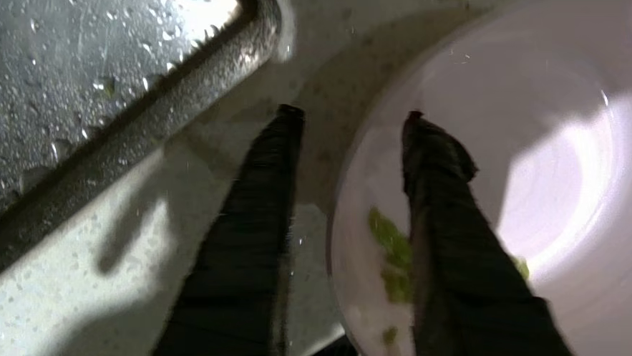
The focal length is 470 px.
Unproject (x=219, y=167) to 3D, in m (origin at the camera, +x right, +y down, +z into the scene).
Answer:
(-0.038, -0.004, 0.183)

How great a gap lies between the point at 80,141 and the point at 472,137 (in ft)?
0.970

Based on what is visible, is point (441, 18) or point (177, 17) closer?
point (441, 18)

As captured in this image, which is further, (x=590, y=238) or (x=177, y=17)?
(x=177, y=17)

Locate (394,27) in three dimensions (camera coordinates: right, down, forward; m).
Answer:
(0.028, -0.055, 0.170)

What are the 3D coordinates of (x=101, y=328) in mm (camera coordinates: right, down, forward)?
(-94, 66, 204)

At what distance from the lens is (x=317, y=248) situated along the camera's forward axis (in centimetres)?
19.5

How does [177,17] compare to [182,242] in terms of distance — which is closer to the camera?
[182,242]

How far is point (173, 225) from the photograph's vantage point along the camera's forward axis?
0.623 feet

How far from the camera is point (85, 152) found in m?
0.351

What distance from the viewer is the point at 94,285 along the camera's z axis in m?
0.197

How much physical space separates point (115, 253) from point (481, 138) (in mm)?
155

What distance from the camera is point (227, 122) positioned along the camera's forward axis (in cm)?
17.8

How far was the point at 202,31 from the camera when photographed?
325mm

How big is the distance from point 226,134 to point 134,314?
0.301 ft

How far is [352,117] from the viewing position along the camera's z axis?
0.180 meters

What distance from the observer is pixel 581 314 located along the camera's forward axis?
19.0 centimetres

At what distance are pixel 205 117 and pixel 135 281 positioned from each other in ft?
0.256

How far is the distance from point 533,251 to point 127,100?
284mm

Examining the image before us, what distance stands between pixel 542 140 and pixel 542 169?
0.012 metres

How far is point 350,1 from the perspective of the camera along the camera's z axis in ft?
0.543
